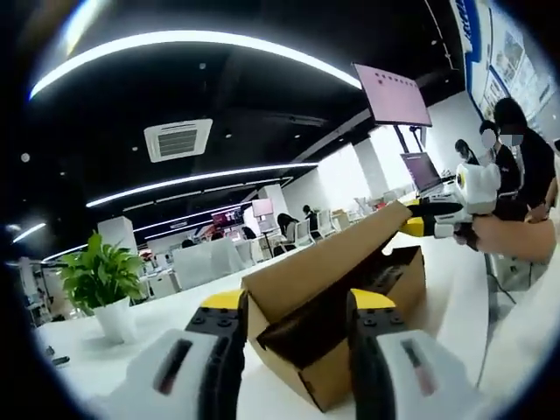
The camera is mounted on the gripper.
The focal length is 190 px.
Give the depth of the point at (285, 180) relative to the camera.
Answer:
~6.31 m
How far back from the lens is the point at (216, 119)?
Answer:
~2.40 m
Which has the larger depth value, the point at (421, 145) or the point at (269, 219)?
Answer:
The point at (269, 219)
I want to know how far the point at (330, 178) is from the camera.
Answer:
~5.59 m
which one is more distant the point at (375, 148) or the point at (317, 113)
Answer:
The point at (375, 148)
Could you work out the distance between the point at (421, 145) and the point at (269, 219)?
Answer:
~3.38 m
How far would I have to move to get from the point at (317, 113) to the point at (330, 178) in a straight line?
Answer:
~2.53 m
